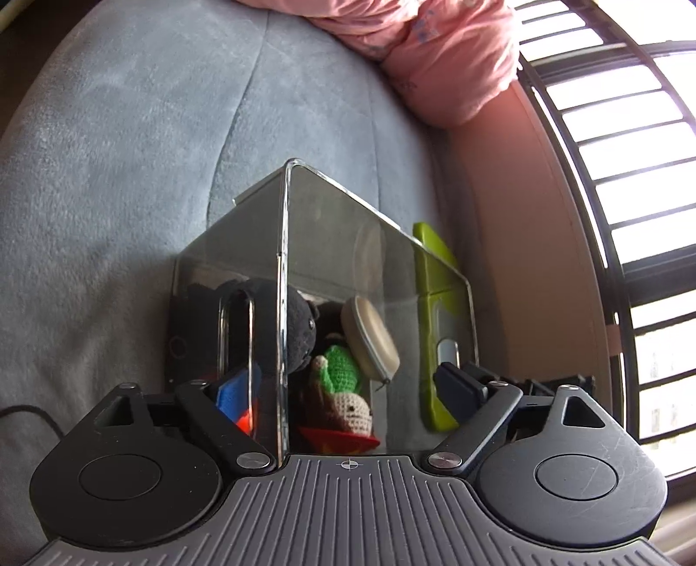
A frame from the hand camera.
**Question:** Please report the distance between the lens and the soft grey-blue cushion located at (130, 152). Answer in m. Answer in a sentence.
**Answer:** The depth is 0.18 metres.

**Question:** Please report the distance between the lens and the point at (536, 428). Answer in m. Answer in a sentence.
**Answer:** The depth is 0.08 metres.

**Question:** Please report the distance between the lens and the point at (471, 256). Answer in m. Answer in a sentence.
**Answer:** The depth is 0.71 metres.

